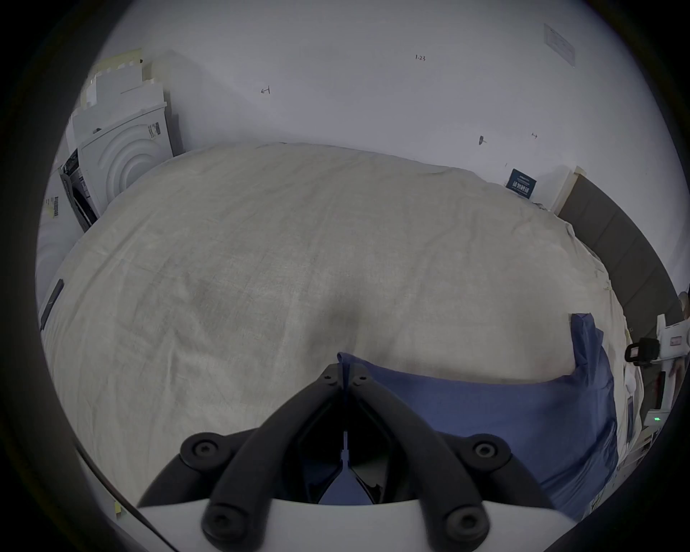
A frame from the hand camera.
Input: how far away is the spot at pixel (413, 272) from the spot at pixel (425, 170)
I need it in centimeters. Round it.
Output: 52 centimeters
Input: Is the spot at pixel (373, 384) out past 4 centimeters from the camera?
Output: Yes
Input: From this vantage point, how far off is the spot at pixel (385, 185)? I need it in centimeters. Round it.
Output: Around 46 centimeters.
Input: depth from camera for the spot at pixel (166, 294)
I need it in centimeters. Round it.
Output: Close to 21 centimeters.
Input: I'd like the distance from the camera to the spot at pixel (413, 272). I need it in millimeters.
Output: Approximately 275 millimeters.
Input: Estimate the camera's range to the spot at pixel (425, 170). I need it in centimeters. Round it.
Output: It's roughly 61 centimeters from the lens.
